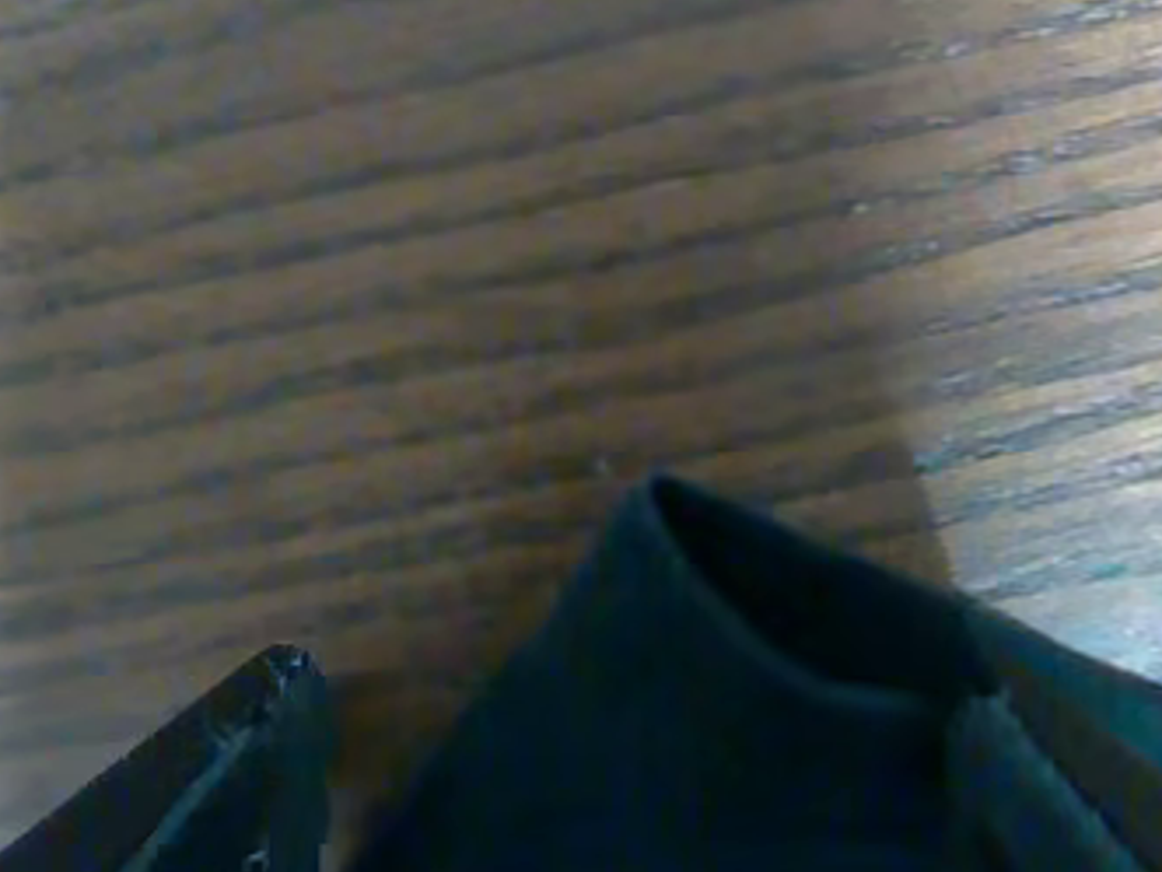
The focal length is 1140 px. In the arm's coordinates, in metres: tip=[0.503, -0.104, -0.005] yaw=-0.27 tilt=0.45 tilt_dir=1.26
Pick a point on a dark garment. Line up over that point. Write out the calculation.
Dark garment: pixel (782, 740)
Going straight down, the gripper lands at: (602, 701)
Error right in the image ≈ 0.015 m
Error up in the image ≈ -0.002 m
Image right, in the arm's axes = (cos(yaw), sin(yaw)) = (cos(-0.27), sin(-0.27)) = (0.964, -0.267)
Image up, in the arm's axes = (-sin(yaw), cos(yaw)) = (0.267, 0.964)
Move = error right × image right + error up × image up = 0.015 × (0.964, -0.267) + (-0.002) × (0.267, 0.964) = (0.014, -0.006) m
Goal = tip + move = (0.503, -0.104) + (0.014, -0.006) = (0.517, -0.110) m
Length of the move = √(0.014² + (-0.006)²) = 0.015 m
Lined up before the move (within 0.02 m)? 0.015 < 0.02, so yes
